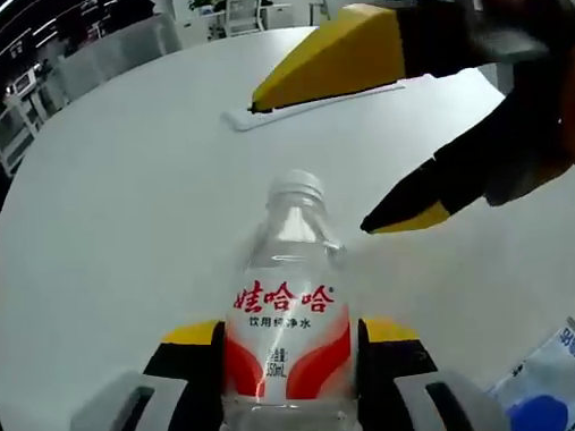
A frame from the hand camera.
Depth estimate for the surface at [92, 276], please. I need it in mm. No need to be exact.
~135 mm.
Quick one: depth of the surface at [234, 187]? I need it in mm. No need to be exact.
~184 mm.
Which object lies further away from the lens, the surface at [404, 344] or the surface at [259, 194]?
The surface at [259, 194].
In this picture, how far from the camera is the surface at [255, 53]? I need it in mm. No need to be exact.
~428 mm.
I want to know how far the surface at [276, 178] is from the camera. I need it in mm. No need to be exact.
~189 mm.
distance camera the surface at [115, 192]
I need it in mm. No need to be exact.
~186 mm.
